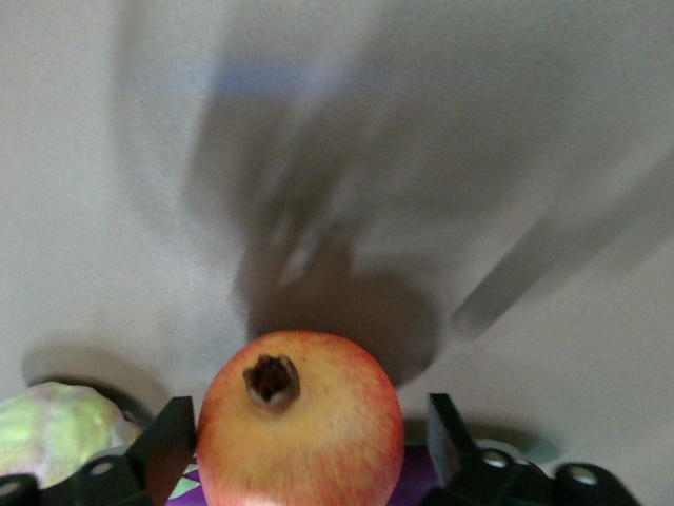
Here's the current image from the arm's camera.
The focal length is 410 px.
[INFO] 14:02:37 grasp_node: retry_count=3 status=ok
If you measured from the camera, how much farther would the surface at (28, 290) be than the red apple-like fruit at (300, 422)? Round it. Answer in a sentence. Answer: Subtracting the depth of the red apple-like fruit at (300, 422) from that of the surface at (28, 290) gives 4 centimetres.
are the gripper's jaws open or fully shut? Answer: open
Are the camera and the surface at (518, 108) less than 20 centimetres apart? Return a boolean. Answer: True
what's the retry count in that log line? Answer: 3
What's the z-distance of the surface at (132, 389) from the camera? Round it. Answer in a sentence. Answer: The surface at (132, 389) appears at a camera distance of 21 centimetres.
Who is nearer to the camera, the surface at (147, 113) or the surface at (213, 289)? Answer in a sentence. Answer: Out of the surface at (147, 113) and the surface at (213, 289), closest to the camera is the surface at (147, 113).
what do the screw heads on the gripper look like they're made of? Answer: metal, by the look of it
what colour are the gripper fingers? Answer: the gripper fingers are black.
